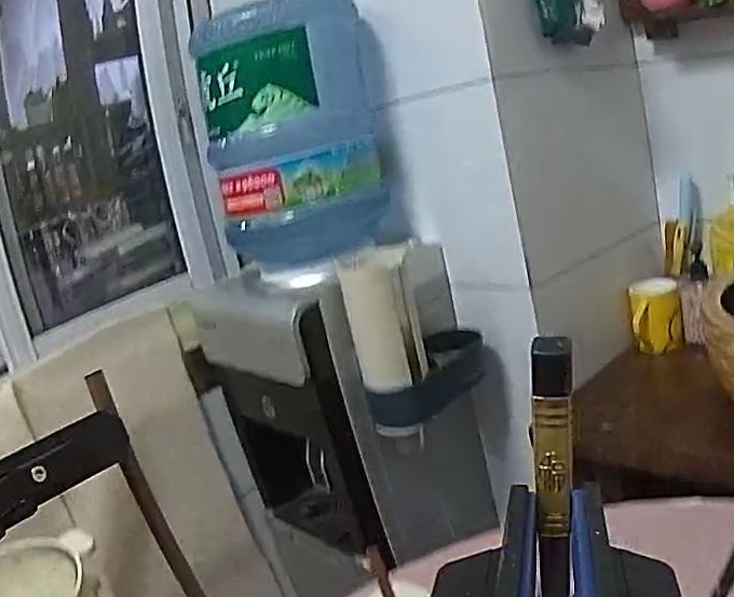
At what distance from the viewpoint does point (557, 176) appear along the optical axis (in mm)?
939

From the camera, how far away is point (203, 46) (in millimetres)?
894

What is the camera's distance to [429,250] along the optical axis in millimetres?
1014

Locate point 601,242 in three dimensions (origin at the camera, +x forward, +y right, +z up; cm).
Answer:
(101.7, 37.3, 9.3)

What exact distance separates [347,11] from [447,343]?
1.684ft

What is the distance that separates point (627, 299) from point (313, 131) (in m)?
0.590

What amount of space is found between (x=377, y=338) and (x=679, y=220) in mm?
592

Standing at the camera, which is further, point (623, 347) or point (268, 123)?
point (623, 347)

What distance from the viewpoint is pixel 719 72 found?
955 millimetres

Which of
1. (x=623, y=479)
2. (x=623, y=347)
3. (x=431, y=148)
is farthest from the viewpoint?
(x=623, y=347)

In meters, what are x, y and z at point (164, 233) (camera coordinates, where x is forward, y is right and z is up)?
(1.159, -0.370, 0.116)

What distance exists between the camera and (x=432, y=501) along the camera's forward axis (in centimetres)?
103.6

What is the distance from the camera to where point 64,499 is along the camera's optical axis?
975 mm

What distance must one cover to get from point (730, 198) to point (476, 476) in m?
0.645

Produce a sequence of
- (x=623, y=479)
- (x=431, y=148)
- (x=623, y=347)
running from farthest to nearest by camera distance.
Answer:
(x=623, y=347) → (x=431, y=148) → (x=623, y=479)

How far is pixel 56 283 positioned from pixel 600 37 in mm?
992

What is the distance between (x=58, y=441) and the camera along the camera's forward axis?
0.651 feet

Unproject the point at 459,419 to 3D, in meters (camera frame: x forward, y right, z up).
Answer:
(1.061, 0.147, -0.196)

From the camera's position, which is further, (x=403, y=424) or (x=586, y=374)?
(x=586, y=374)

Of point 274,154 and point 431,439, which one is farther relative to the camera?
point 431,439

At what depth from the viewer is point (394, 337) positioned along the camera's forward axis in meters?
0.848

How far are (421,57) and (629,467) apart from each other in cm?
65.0

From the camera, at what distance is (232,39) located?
859 millimetres
